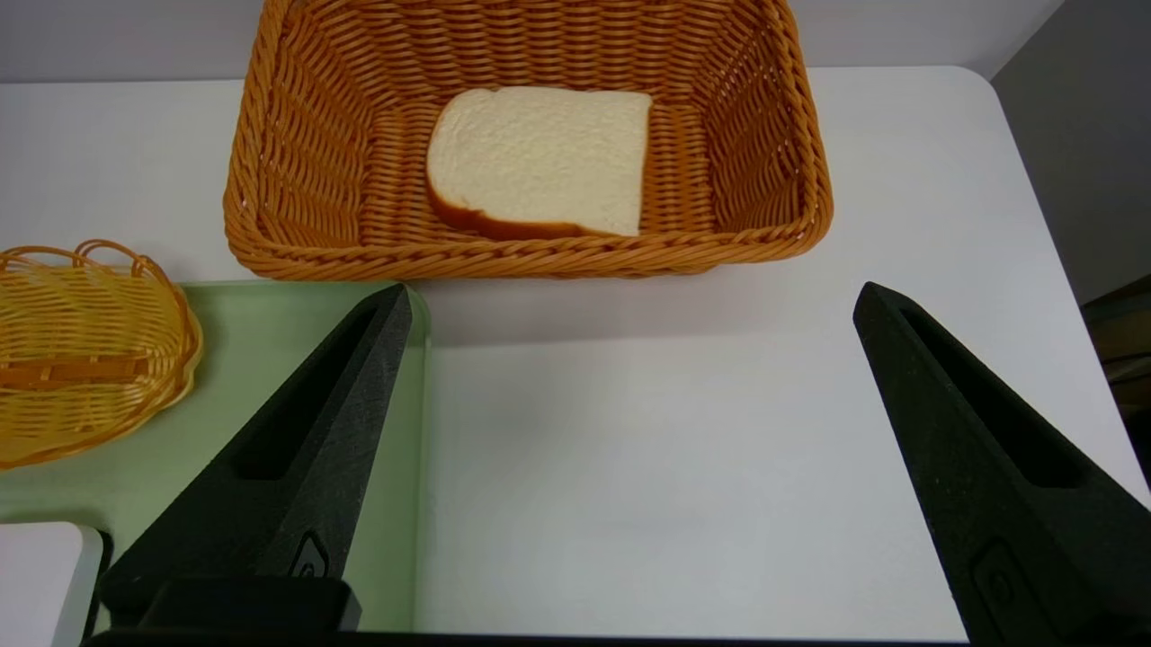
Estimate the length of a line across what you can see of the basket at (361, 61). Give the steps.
Actual size ~ 29.4 cm
Edges: (235, 140), (820, 140)
Size in pixels = 820 - 235 = 585 px
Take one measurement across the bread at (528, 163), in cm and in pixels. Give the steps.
Actual size ~ 12.9 cm
Edges: (427, 158), (642, 169)
Size in pixels = sqrt((642 - 427)**2 + (169 - 158)**2) = 215 px
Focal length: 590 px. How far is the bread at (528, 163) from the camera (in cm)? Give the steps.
Distance from the camera = focal length * actual size / size in pixels = 590 * 12.9 / 215 = 35.4 cm
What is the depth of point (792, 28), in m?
0.325
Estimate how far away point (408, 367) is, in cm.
33.9
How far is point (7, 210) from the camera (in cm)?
36.9
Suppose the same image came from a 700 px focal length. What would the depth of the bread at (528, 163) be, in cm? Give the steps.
Distance from the camera = focal length * actual size / size in pixels = 700 * 12.9 / 215 = 42.0 cm
